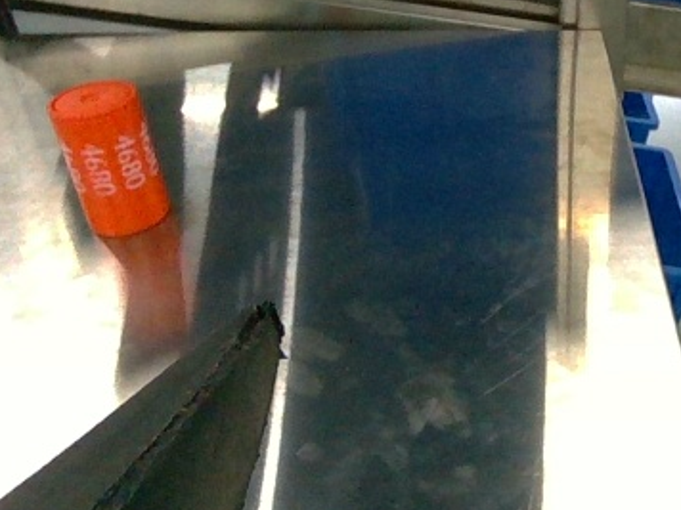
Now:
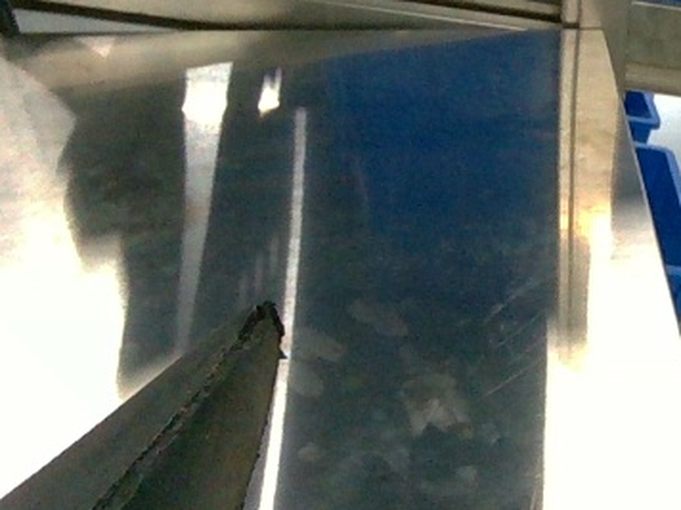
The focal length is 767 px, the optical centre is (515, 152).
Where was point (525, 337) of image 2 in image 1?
[523, 336]
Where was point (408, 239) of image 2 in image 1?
[406, 240]
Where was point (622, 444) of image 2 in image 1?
[620, 443]
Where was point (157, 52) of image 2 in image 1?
[156, 53]
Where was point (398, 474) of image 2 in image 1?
[397, 474]
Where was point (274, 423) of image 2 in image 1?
[273, 422]
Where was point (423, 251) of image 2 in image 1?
[422, 251]
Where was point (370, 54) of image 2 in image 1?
[368, 55]
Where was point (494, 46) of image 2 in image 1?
[492, 47]
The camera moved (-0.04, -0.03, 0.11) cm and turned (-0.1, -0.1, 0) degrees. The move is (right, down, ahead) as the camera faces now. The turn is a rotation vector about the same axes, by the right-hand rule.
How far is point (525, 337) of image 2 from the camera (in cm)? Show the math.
Match in image 1: (523, 336)
Lens distortion: small
Corrected for the turn = (523, 336) rotated by (0.1, 0.1, 0) degrees = (524, 335)
Disparity in y = 335 − 337 = -2 px, too small to triangulate
Depth by eye ≈ 39.0 cm
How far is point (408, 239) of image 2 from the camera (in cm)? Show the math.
Match in image 1: (406, 240)
Lens distortion: small
Corrected for the turn = (406, 240) rotated by (0.1, 0.1, 0) degrees = (407, 239)
Disparity in x = 407 − 408 = -1 px, too small to triangulate
Depth by eye ≈ 46.3 cm
